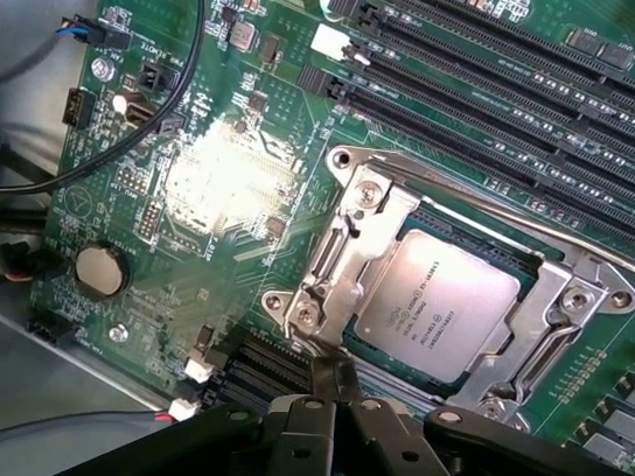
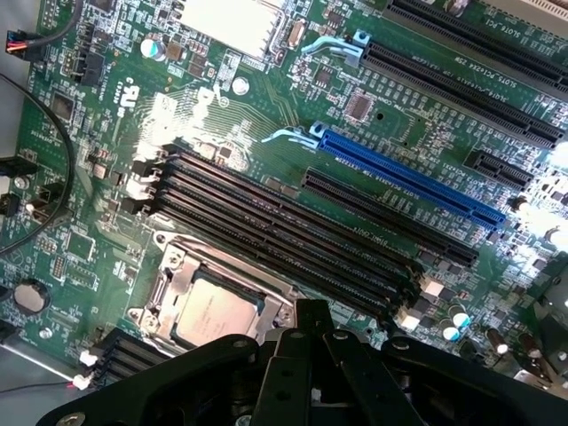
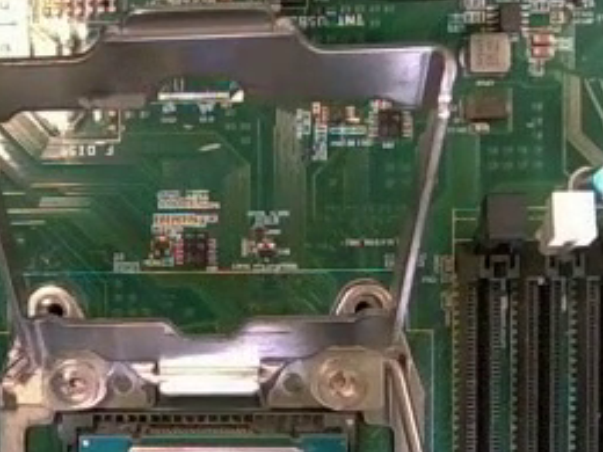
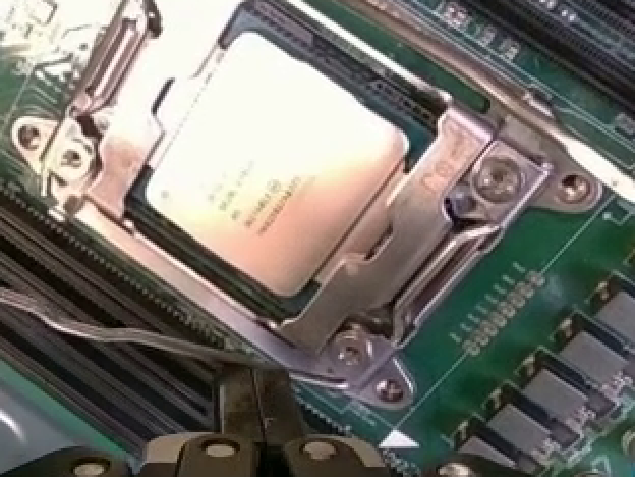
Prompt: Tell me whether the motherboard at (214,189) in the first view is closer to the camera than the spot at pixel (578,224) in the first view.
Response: no

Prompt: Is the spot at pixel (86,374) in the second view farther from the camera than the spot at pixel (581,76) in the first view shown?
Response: yes

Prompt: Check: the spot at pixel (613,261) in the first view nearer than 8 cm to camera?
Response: no

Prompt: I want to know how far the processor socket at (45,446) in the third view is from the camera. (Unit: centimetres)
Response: 15.7 cm

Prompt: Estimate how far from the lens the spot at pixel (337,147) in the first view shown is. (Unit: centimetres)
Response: 14.6 cm

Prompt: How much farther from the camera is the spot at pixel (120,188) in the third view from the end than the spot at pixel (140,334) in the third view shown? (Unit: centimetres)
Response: 3.7 cm

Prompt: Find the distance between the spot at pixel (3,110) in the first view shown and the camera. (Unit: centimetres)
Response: 18.4 cm

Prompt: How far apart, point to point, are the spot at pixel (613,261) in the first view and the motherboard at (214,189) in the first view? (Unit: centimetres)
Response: 12.7 cm

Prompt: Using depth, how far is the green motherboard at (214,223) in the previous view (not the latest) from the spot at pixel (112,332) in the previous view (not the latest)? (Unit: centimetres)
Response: 2.7 cm

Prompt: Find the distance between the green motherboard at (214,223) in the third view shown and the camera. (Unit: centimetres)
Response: 16.4 cm

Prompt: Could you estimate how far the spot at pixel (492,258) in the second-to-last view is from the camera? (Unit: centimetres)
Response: 15.4 cm

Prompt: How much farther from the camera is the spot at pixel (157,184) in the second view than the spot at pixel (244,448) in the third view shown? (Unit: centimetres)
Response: 2.4 cm

